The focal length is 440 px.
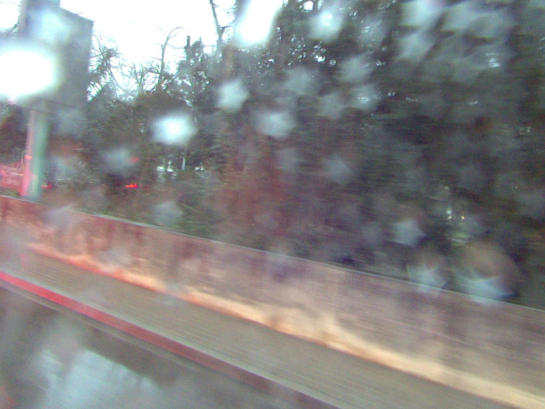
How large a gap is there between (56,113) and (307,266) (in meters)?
5.52

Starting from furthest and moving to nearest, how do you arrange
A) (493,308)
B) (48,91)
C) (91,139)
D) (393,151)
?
(91,139), (48,91), (393,151), (493,308)

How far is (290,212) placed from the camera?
6.47m

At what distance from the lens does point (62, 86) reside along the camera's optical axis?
8.24 metres

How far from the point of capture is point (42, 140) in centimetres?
835

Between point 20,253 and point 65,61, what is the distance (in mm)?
3521

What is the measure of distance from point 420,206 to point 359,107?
2054 millimetres

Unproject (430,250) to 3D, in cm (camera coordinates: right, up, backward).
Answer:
(218, -61, -597)

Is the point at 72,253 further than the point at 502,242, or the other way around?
the point at 72,253

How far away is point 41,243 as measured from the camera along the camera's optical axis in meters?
7.21

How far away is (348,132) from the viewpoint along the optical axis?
678 cm

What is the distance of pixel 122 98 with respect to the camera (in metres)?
15.2

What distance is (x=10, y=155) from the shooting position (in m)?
15.4

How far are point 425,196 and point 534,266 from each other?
183 cm

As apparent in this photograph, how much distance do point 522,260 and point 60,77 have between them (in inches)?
324

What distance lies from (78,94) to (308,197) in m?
5.16

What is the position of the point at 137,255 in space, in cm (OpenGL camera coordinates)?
(-181, -66, -593)

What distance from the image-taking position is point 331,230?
6303 millimetres

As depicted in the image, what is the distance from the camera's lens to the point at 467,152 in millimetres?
5749

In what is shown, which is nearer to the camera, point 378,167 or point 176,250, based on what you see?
point 176,250

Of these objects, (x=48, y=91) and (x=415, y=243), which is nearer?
(x=415, y=243)

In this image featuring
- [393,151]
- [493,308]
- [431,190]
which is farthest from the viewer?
[393,151]

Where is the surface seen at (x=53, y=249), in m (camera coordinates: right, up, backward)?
(-3.44, -0.69, -6.99)
